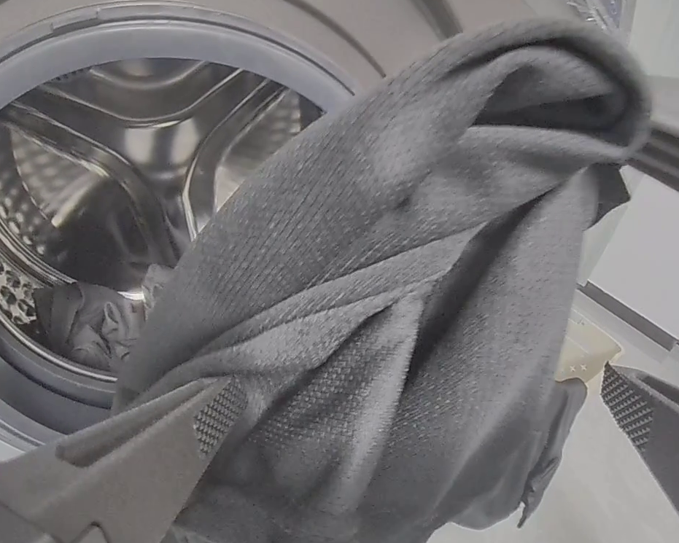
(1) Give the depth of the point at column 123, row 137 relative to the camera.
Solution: 39.9 cm.
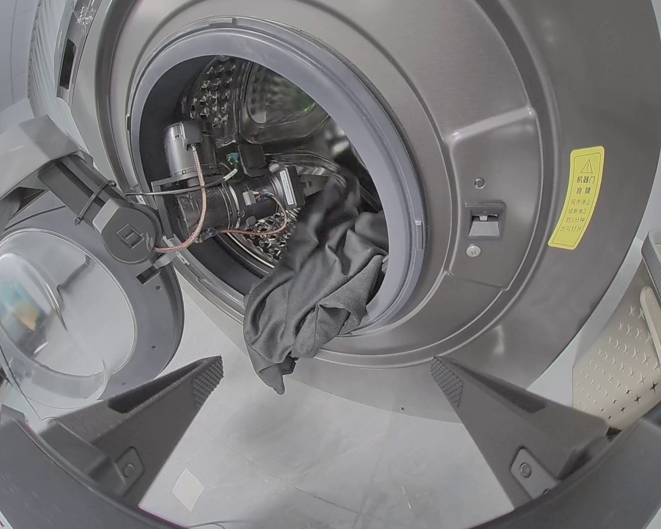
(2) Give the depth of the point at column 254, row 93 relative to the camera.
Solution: 38.7 cm.
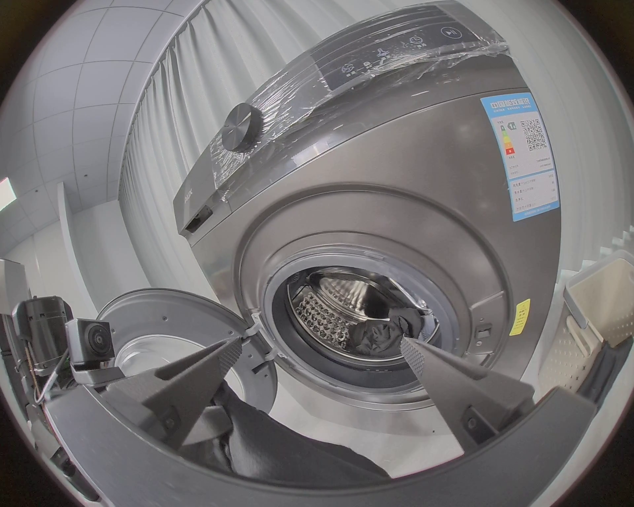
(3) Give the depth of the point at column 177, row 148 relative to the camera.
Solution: 96.2 cm.
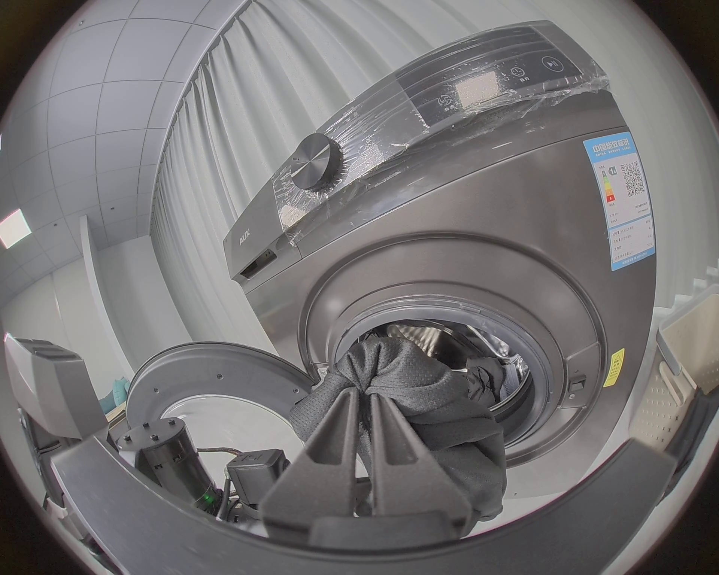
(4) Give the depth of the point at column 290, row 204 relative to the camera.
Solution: 21.5 cm.
